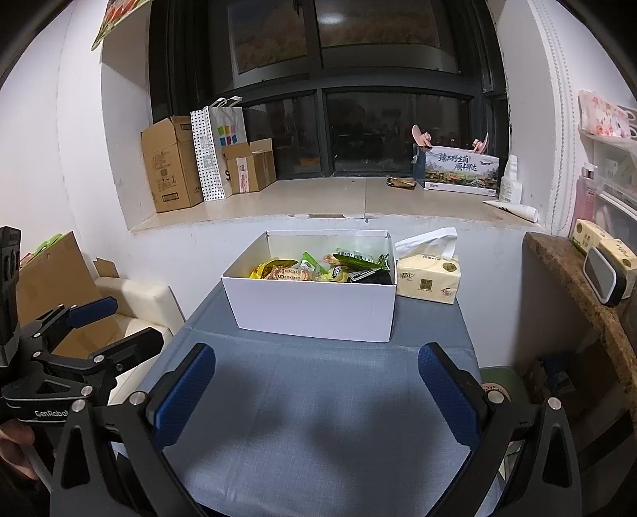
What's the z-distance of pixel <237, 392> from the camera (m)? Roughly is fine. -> 0.33 m.
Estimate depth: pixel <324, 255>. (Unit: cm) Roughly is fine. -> 56 cm.
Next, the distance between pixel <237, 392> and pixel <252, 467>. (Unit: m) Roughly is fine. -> 0.13 m.
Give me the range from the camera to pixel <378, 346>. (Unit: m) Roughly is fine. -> 0.39 m.
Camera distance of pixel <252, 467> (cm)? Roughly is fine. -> 23 cm.
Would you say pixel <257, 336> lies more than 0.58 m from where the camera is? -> No.
